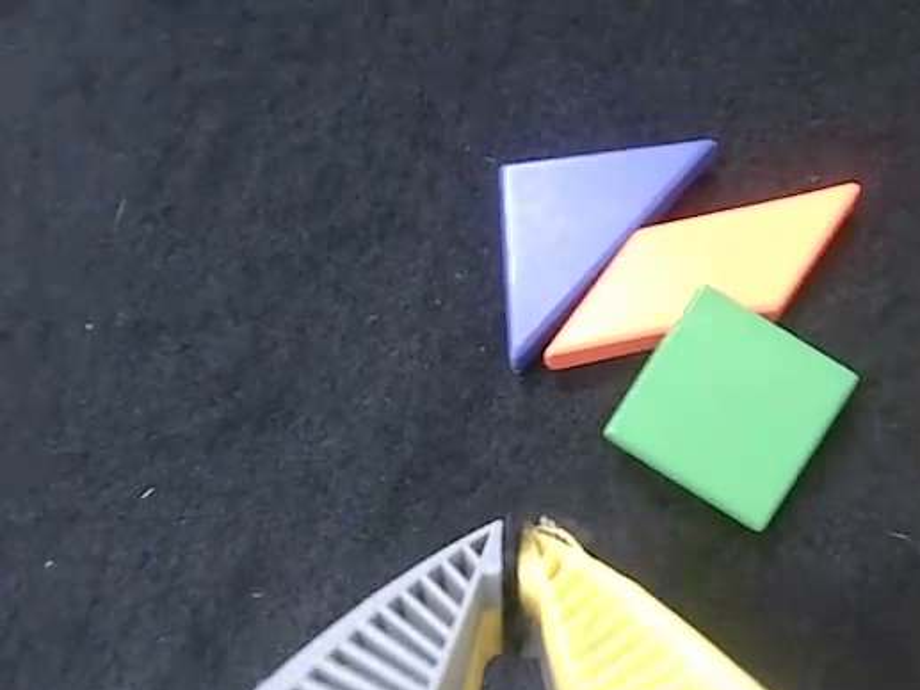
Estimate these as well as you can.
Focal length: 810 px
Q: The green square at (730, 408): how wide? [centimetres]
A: 3.5 centimeters.
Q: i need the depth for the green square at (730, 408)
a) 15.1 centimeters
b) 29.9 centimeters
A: a)
